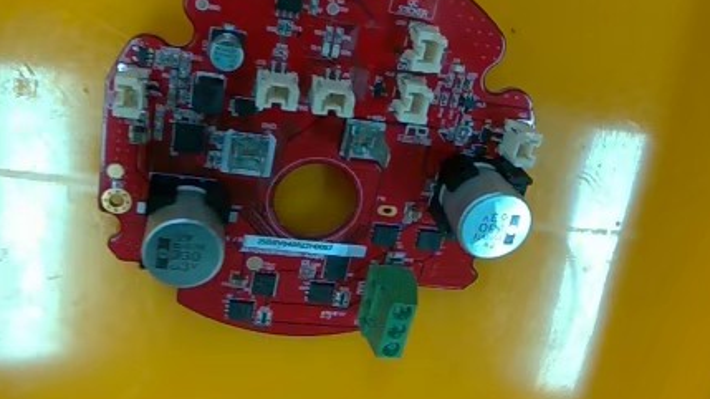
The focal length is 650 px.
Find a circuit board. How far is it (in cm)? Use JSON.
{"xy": [384, 72], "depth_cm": 13.2}
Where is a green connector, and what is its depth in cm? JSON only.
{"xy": [386, 312], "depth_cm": 14.2}
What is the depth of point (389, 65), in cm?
13.2
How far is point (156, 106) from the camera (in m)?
0.129
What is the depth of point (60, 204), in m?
0.144
